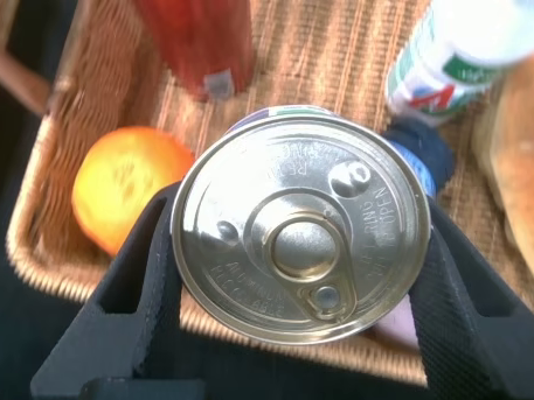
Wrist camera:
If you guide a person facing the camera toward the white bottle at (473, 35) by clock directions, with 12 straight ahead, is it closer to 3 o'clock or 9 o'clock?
9 o'clock

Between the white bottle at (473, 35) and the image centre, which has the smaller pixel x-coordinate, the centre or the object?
the centre

